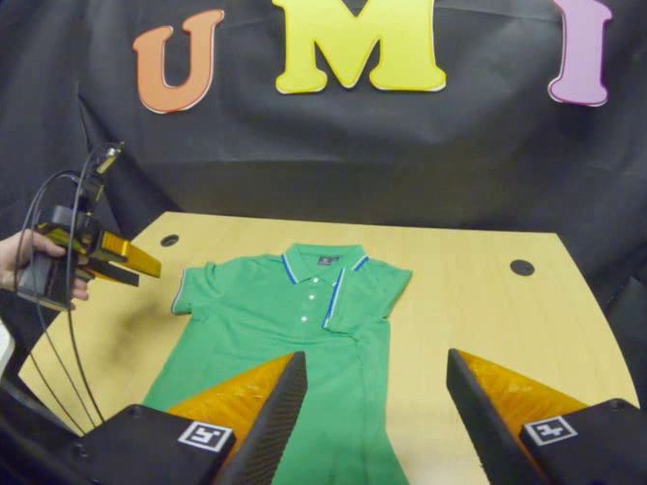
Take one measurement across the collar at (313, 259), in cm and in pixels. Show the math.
Physical size ≈ 16.7 cm
Opposite edges: (284, 266), (362, 249)
Size in the image = √((362 − 284)² + (266 − 249)²) = 80 px
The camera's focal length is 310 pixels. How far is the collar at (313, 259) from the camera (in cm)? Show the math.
Distance = focal length × physical size / size in the image = 310 × 16.7 / 80 = 64.7 cm
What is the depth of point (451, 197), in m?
0.685
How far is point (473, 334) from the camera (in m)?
0.439
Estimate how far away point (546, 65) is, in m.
0.471
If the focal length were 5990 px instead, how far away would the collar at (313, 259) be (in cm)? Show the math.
Distance = focal length × physical size / size in the image = 5990 × 16.7 / 80 = 1250.4 cm
